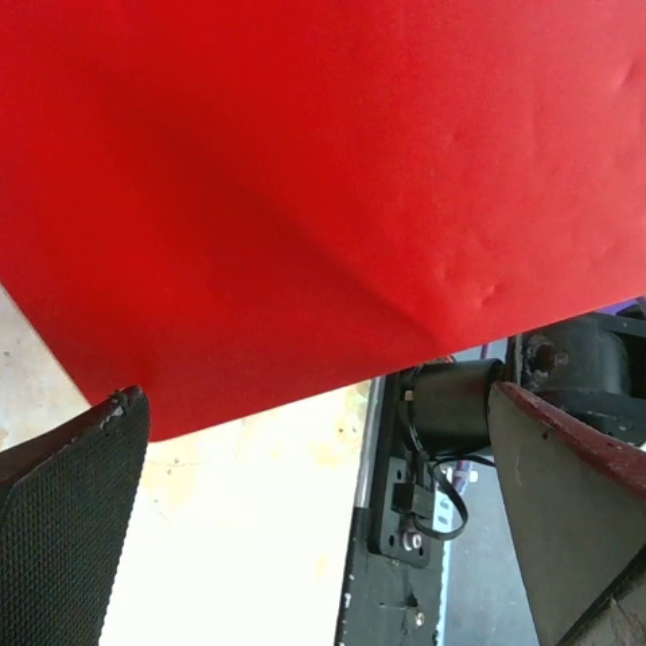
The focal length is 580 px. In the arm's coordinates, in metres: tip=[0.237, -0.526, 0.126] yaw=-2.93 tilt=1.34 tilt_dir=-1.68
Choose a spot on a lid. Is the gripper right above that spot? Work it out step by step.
Lid: pixel (345, 174)
Where the gripper would land: (263, 406)
Error right in the image ≈ -0.027 m (measured parallel to the ground, though from here the point appears right of the landing spot)
Error up in the image ≈ 0.042 m
Image right, in the arm's axes = (cos(yaw), sin(yaw)) = (cos(-2.93), sin(-2.93)) = (-0.978, -0.210)
Image up, in the arm's axes = (-sin(yaw), cos(yaw)) = (0.210, -0.978)
Move = error right · image right + error up · image up = -0.027 · (-0.978, -0.210) + 0.042 · (0.210, -0.978) = (0.035, -0.035) m
Target = tip + move = (0.237, -0.526) + (0.035, -0.035) = (0.272, -0.561) m
Length of the move = √(0.035² + (-0.035)²) = 0.049 m
Lined up (within 0.02 m)? 0.049 ≥ 0.02, so no
